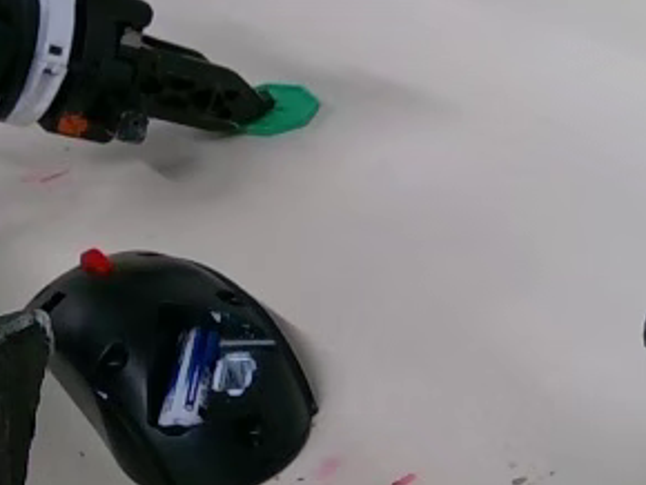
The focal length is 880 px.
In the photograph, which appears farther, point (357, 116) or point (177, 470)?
point (357, 116)

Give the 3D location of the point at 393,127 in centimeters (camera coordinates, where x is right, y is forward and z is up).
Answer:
(3.1, 39.6, 5.1)

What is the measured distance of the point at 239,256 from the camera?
0.32 metres

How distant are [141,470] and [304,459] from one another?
0.04 meters

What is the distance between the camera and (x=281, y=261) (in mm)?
317

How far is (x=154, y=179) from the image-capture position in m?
0.37

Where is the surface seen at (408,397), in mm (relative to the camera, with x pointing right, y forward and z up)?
(25, 256, -46)

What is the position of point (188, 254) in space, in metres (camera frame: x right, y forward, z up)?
(-0.051, 0.325, -0.005)

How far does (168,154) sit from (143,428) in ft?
0.61

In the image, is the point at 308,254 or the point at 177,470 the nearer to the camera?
the point at 177,470

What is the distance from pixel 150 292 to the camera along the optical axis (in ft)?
0.85

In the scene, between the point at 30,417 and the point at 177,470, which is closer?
the point at 30,417

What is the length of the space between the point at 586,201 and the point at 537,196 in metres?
0.02

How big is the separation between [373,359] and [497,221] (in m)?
0.09

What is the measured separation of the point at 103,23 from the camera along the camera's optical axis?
0.34 metres

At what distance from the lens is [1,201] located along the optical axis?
0.37 m

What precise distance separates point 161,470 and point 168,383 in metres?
0.02

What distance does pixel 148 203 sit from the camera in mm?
357

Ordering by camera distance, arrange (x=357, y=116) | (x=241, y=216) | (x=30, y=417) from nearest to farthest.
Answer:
1. (x=30, y=417)
2. (x=241, y=216)
3. (x=357, y=116)

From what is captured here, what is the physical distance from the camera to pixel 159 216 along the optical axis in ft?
1.14

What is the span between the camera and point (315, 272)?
0.31 metres

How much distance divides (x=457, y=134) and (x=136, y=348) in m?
0.20

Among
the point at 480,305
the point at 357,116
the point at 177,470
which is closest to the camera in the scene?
the point at 177,470
